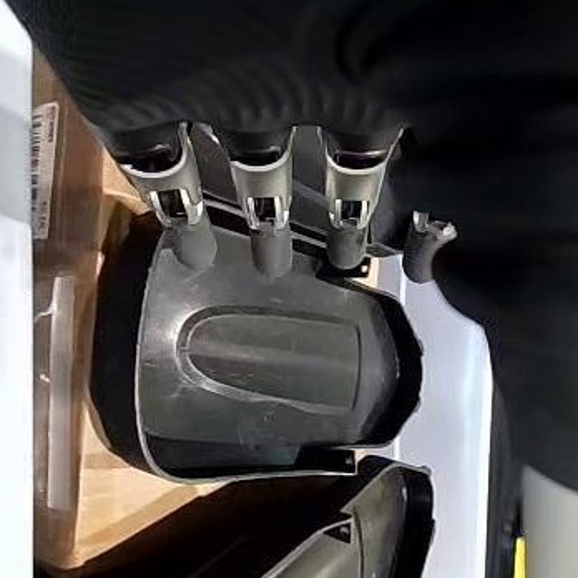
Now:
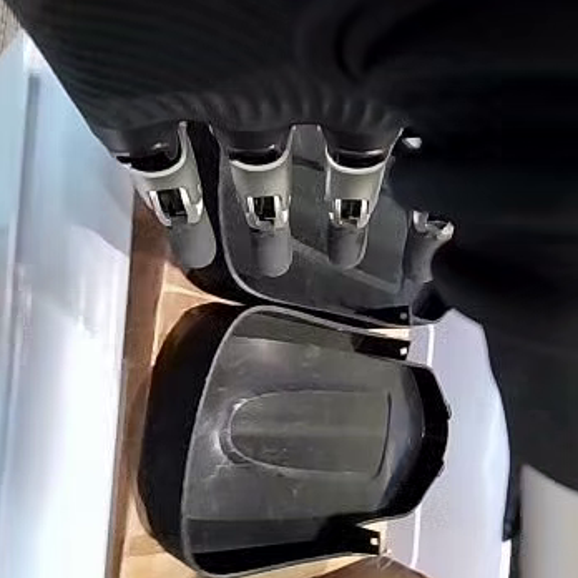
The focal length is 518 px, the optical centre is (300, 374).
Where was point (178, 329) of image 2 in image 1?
[121, 240]
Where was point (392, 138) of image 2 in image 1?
on the gripper
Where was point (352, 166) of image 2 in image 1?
on the gripper
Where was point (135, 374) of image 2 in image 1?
[80, 289]
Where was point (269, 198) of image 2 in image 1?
on the gripper
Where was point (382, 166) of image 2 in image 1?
on the gripper
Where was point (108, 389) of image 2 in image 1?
[12, 253]
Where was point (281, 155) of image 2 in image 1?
on the gripper
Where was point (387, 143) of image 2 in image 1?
on the gripper
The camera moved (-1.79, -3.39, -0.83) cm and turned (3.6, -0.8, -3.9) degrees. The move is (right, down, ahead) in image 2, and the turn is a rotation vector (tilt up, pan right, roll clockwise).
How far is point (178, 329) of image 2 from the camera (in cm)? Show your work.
Same point in image 1: (121, 240)
Lens distortion: small
Without the rotation = (121, 240) rotated by (-3.6, 0.8, 3.9) degrees = (140, 263)
Parallax in y = 263 - 329 = -66 px
Pixels from centre = 263 - 374 = -111 px
Depth = (focal length * move down - pixels from centre * move ahead) / parallax = (518 * (-3.39) - (-111) * (-0.83)) / (-66) = (-1756.02 - 92.13) / (-66) = -1848.15 / (-66) = 28.0 cm
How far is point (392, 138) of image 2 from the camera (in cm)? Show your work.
Same point in image 1: it moves with the camera, so can't triangulate
Depth by eye ≈ 12.3 cm
